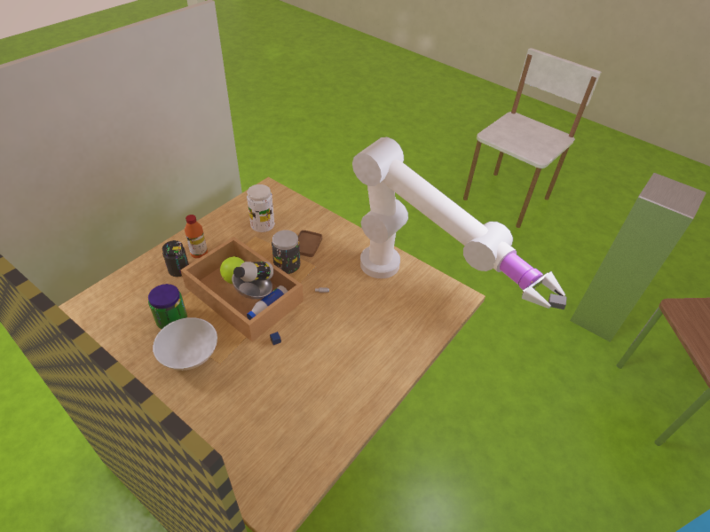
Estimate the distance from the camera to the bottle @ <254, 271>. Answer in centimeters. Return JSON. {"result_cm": 141}
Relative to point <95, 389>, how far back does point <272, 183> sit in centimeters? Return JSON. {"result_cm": 105}
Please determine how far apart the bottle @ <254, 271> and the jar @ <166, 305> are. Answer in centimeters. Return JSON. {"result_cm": 25}
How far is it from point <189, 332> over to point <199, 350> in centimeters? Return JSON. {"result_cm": 6}
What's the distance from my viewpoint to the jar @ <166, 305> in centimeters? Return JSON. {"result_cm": 135}
